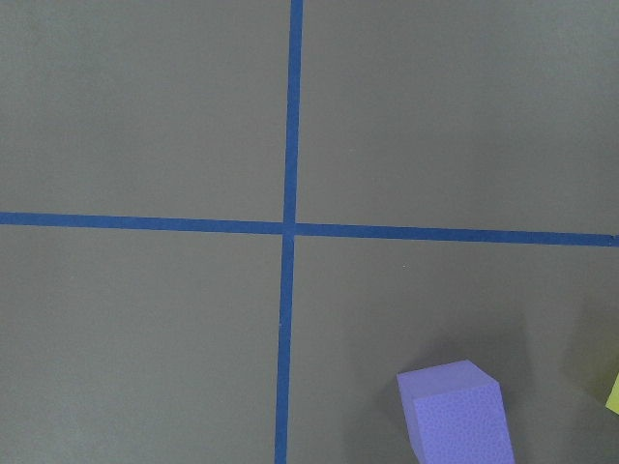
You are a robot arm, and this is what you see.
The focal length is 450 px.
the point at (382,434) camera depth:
37.4cm
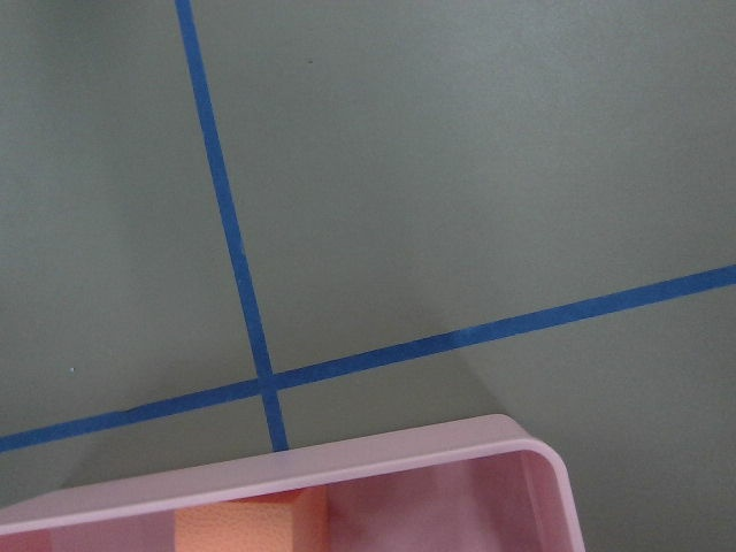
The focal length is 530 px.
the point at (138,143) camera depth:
36.0cm
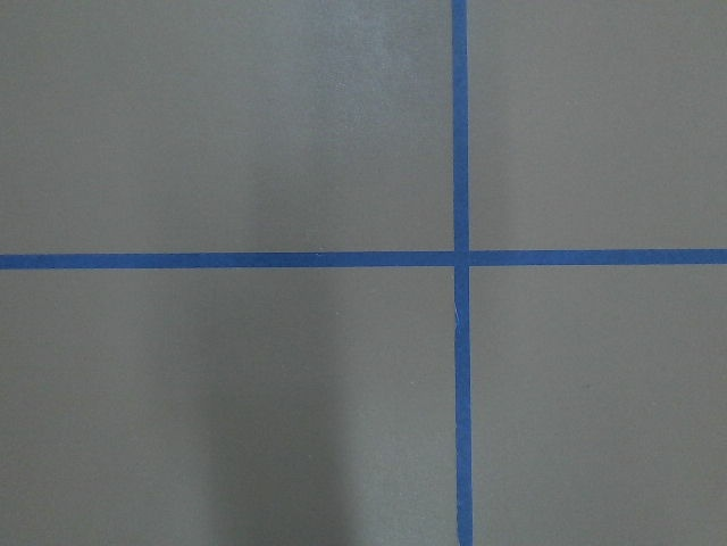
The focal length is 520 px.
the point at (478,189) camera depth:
35.0cm
